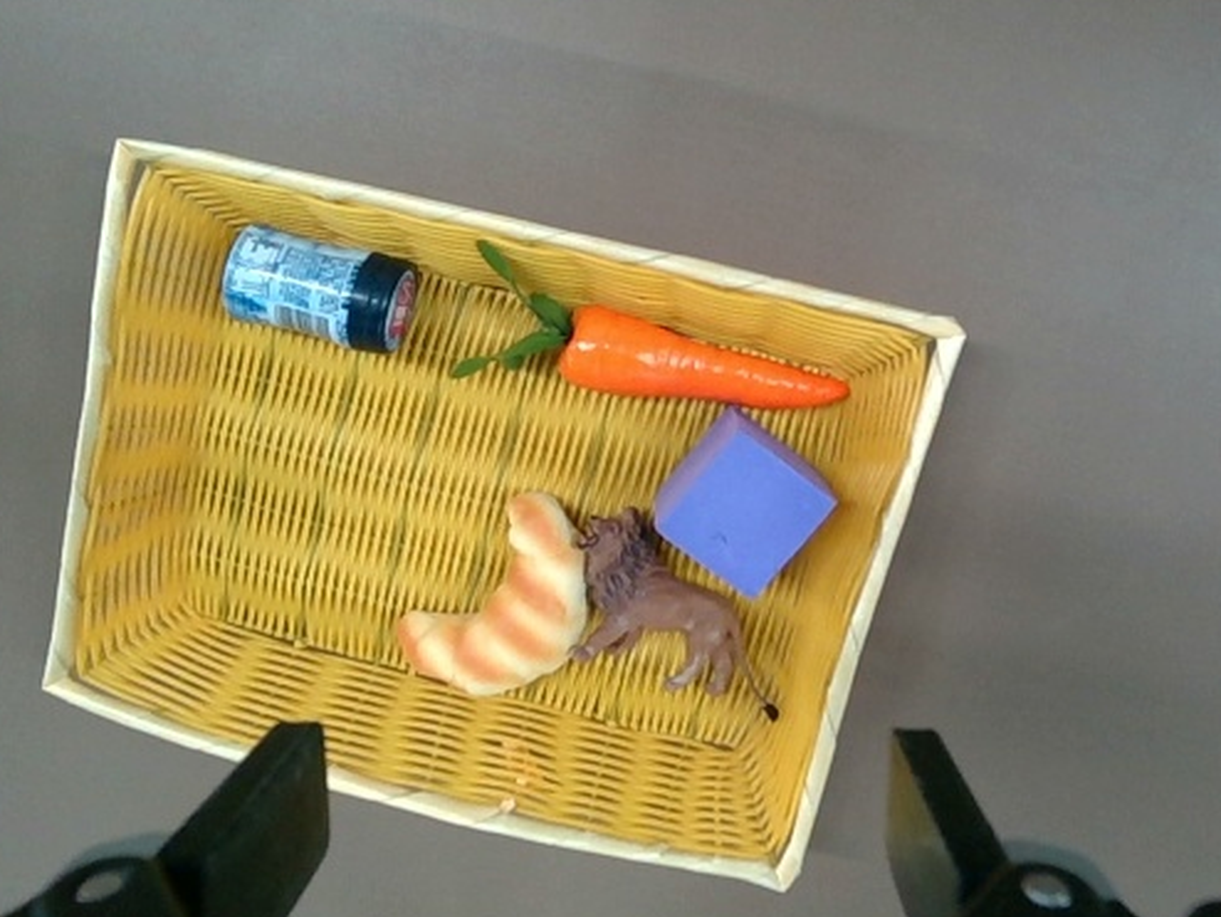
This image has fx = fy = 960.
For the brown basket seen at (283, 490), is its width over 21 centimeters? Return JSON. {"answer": true}
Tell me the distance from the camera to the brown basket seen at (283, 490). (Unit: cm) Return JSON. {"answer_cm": 51.0}
